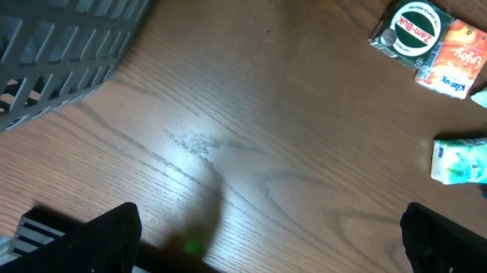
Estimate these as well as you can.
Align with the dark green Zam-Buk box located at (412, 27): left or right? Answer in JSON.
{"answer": "right"}
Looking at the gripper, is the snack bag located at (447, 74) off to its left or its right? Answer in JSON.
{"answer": "right"}
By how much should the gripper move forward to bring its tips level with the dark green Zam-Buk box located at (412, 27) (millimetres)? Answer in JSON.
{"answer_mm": 232}
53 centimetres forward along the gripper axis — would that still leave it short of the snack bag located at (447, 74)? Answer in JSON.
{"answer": false}
